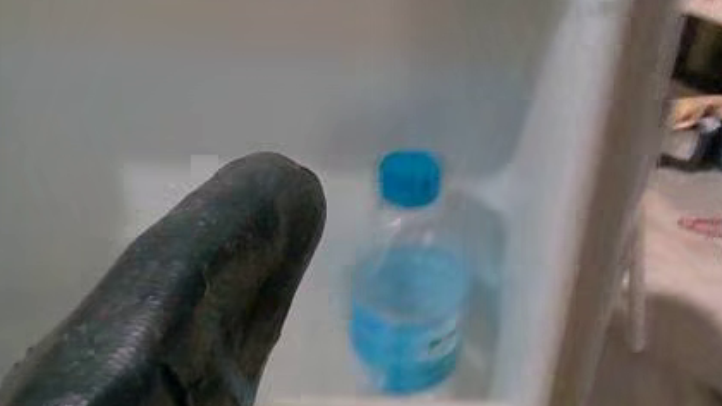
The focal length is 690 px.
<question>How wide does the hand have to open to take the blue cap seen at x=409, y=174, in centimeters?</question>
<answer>2.7 centimeters.</answer>
